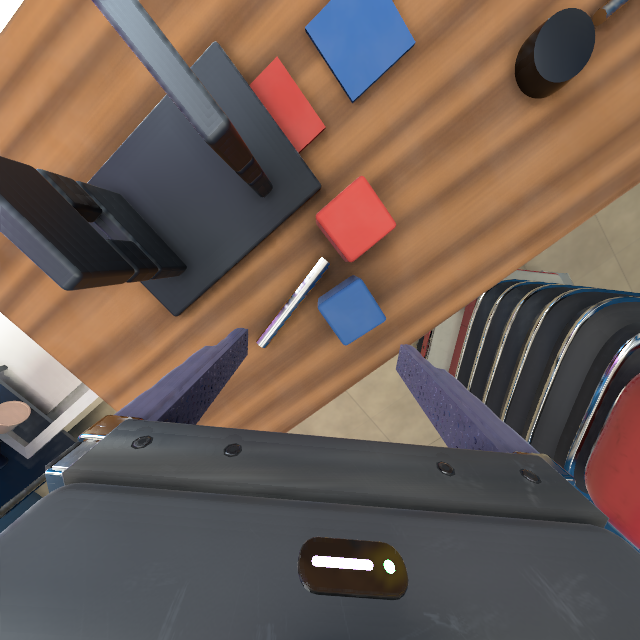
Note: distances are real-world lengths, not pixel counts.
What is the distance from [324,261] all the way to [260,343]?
12.5 centimetres

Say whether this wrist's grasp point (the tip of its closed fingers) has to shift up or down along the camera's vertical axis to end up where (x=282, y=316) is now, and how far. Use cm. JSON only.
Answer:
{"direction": "up", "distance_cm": 2.9}

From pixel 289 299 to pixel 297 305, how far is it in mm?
12

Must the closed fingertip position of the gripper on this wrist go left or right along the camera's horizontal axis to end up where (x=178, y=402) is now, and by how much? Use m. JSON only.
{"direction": "left", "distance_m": 0.063}

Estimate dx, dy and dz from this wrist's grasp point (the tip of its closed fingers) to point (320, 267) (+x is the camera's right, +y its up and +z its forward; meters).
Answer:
(-0.003, 0.084, 0.066)

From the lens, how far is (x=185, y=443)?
0.07 meters

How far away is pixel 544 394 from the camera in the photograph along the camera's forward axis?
22.60 inches

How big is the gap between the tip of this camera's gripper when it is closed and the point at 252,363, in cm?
14.9

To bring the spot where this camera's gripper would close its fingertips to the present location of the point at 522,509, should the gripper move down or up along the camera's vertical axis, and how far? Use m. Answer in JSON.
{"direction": "down", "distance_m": 0.020}

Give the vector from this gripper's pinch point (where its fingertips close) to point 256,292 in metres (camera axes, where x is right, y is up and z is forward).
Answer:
(-0.081, 0.059, 0.088)

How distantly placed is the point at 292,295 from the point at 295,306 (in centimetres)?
1.3

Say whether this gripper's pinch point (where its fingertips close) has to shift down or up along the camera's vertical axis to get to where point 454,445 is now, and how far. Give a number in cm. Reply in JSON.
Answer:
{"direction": "down", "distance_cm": 3.7}

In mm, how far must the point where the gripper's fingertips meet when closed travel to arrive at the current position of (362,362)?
128

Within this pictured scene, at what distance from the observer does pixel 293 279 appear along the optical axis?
0.29 meters

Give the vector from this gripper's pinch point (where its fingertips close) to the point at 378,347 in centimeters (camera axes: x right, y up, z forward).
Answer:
(7.3, -1.0, 10.7)

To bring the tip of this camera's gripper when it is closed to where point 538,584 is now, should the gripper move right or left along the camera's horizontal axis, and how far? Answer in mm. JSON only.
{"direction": "right", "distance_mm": 36}

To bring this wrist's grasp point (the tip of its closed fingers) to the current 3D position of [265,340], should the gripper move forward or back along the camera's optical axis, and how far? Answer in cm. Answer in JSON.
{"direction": "forward", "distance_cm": 8.8}

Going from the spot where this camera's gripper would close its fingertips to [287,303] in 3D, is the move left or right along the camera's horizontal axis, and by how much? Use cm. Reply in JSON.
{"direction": "left", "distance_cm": 4.1}

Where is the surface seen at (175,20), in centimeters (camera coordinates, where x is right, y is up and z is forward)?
(-13.7, 28.5, 23.0)

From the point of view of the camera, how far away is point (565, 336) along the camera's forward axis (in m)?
0.56
